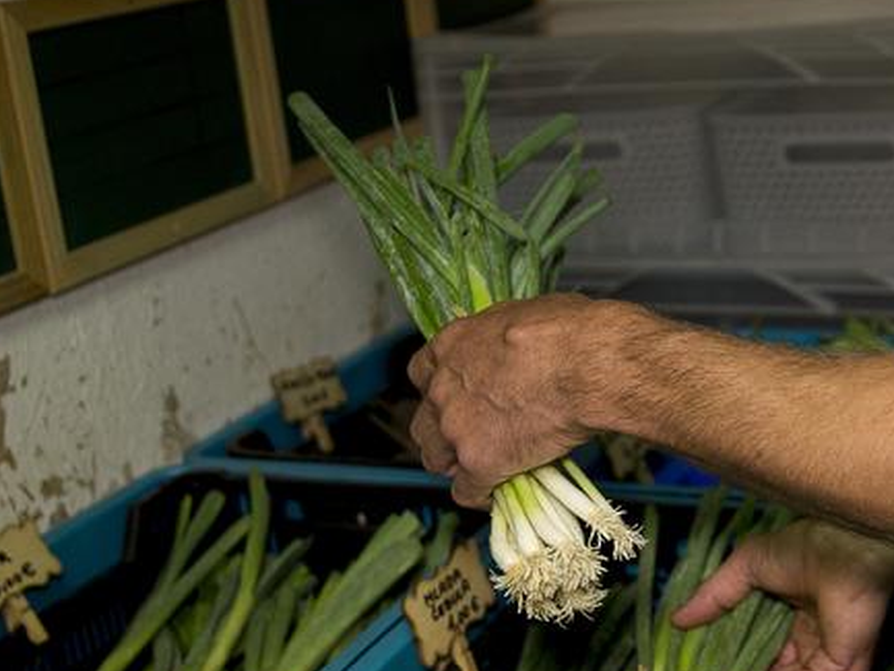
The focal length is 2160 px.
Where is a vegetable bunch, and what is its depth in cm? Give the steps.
Position in the image: (469, 277)
Endpoints: (393, 112), (583, 612)
Span in pixels = sqrt((583 - 393)^2 + (612 - 112)^2) = 535 px
Real span ≈ 31.6 cm
Depth = focal length * real span / span in pixels = 2160 * 31.6 / 535 = 127.6 cm
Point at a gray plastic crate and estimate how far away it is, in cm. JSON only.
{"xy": [779, 149], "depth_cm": 184.4}
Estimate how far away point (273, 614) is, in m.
1.478
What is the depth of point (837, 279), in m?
1.873
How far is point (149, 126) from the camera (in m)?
1.621
